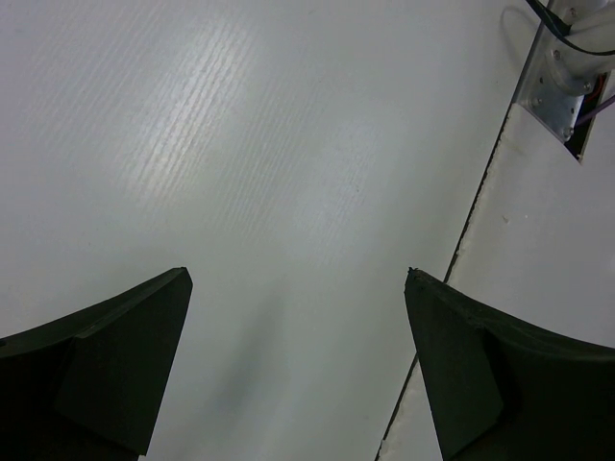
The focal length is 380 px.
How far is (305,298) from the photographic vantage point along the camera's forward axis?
1.022ft

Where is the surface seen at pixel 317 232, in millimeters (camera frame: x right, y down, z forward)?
(5, 2, 316)

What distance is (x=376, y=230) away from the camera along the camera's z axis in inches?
13.33

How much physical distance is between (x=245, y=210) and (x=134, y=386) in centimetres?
19.6

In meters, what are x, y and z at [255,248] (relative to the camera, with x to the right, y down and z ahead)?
(-0.044, 0.014, 0.295)

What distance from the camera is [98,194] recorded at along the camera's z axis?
25.1cm

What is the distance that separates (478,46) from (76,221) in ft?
1.319

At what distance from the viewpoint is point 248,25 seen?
0.291m

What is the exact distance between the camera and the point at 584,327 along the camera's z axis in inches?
17.93

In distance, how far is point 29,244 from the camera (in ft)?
0.772

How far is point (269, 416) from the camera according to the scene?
0.300 meters

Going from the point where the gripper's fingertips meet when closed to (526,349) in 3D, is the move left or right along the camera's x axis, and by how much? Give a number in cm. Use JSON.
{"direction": "right", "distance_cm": 4.6}

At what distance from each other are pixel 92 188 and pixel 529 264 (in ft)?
1.400

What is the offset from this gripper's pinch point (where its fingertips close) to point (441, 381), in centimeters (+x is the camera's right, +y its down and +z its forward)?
(4.5, 2.5, -4.0)

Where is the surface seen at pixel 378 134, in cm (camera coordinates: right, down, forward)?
(6.0, -8.6, 33.9)

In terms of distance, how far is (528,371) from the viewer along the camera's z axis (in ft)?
0.213

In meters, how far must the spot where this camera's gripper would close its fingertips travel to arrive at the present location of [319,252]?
0.168

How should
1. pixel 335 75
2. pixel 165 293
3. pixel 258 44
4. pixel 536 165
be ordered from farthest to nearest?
pixel 536 165, pixel 335 75, pixel 258 44, pixel 165 293

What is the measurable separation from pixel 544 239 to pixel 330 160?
278mm

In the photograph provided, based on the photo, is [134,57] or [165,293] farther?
[134,57]

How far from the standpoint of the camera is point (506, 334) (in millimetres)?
80

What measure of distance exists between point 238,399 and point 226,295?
0.269 feet

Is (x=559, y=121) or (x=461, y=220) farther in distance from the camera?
(x=559, y=121)

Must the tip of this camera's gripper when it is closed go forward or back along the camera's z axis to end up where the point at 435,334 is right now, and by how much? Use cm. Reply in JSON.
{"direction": "back", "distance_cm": 3.6}

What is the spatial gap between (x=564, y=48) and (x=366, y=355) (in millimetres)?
395

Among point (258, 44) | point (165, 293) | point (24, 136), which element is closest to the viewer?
point (165, 293)
